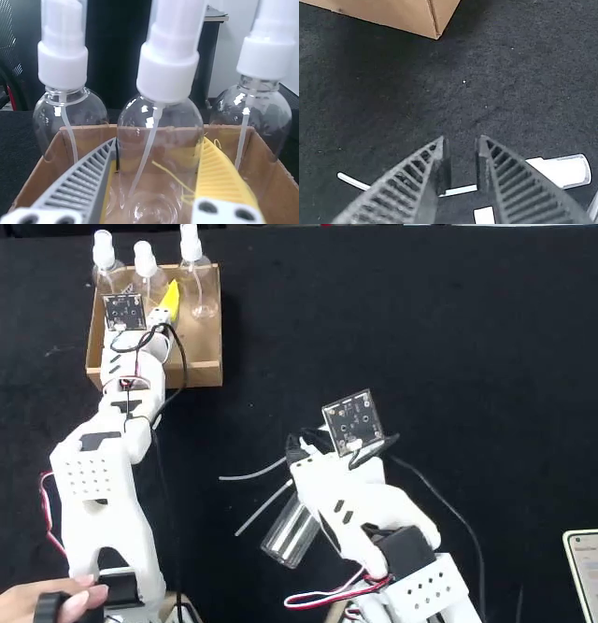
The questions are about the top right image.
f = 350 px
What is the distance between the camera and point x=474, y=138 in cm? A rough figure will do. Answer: 24 cm
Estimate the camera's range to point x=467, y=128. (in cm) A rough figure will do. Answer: 24 cm
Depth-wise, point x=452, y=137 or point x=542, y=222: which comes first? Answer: Point x=542, y=222
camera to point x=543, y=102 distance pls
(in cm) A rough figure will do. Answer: 24 cm
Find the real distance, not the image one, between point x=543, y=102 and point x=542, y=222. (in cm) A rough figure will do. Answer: 16 cm
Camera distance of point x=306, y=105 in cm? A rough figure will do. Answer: 26 cm
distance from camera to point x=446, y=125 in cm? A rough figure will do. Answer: 24 cm
